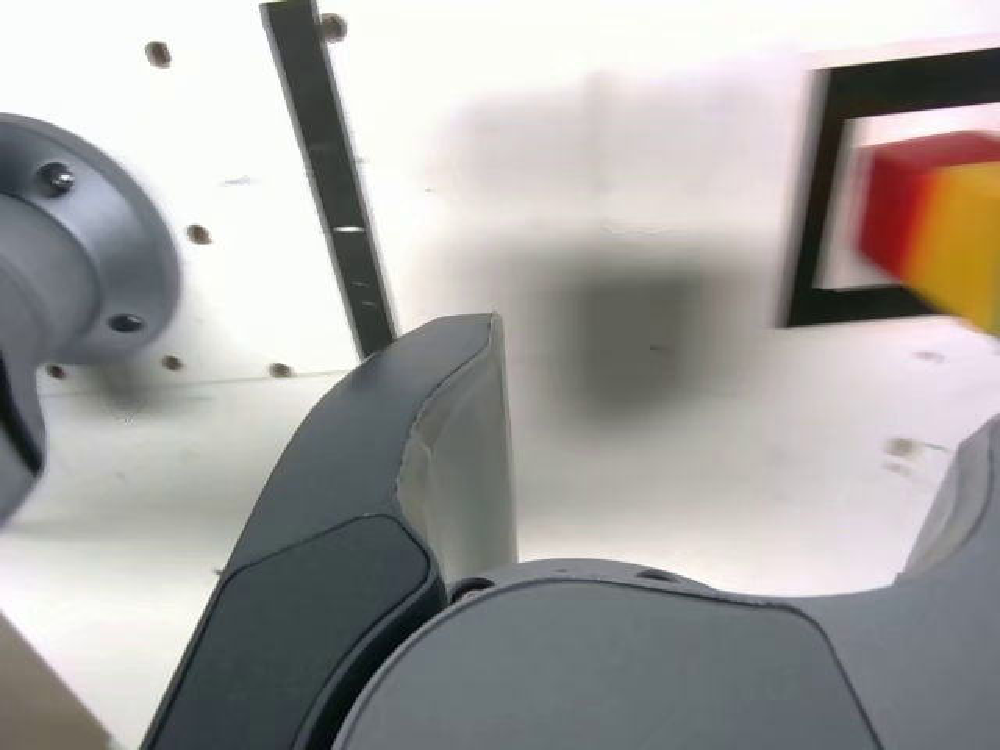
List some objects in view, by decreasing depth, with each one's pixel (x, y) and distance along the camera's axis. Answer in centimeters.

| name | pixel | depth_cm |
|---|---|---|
| red block | [900, 174] | 21.0 |
| yellow block | [953, 258] | 19.1 |

